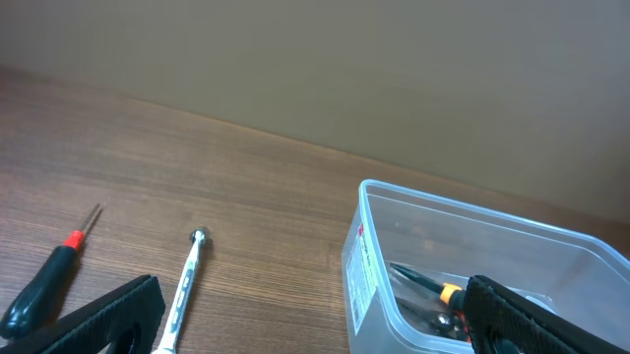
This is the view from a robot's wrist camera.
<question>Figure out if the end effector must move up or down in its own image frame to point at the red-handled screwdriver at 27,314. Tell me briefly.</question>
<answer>Should be down.</answer>
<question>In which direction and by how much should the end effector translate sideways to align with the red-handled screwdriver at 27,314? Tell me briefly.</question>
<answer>For the red-handled screwdriver at 27,314: 192 mm left.</answer>
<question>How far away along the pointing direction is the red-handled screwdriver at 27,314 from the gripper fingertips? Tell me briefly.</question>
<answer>78 mm forward.</answer>
